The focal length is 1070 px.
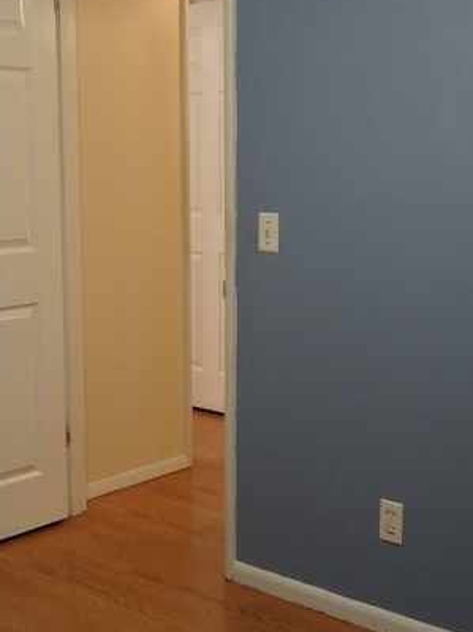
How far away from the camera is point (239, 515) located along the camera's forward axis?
336cm

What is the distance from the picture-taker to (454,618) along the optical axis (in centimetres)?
291

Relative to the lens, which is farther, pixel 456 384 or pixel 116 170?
pixel 116 170

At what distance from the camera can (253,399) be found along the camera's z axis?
3269 mm

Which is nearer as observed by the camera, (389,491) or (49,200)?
(389,491)

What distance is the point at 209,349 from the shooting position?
5490mm

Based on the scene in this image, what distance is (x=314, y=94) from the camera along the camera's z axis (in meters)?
3.02

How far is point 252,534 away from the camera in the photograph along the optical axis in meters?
3.33

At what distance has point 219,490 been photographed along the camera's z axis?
4.24 metres

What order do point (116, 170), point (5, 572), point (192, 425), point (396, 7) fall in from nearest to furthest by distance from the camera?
point (396, 7)
point (5, 572)
point (116, 170)
point (192, 425)

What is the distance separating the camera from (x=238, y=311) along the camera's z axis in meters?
3.27

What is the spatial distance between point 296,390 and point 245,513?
17.9 inches

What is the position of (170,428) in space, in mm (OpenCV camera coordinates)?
(-276, 465, 4416)

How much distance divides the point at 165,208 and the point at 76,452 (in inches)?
41.4

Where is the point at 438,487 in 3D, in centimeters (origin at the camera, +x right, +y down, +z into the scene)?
(53, 45, 290)

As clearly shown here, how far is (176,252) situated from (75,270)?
0.65m

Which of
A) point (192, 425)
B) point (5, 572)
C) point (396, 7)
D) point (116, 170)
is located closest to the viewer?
point (396, 7)

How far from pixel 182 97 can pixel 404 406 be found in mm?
1884

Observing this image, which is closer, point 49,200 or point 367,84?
point 367,84

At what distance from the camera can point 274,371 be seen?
322cm

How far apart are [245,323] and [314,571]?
0.76m

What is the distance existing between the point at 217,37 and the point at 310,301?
103 inches

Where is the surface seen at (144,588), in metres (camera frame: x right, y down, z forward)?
(-0.29, 0.85, 3.31)
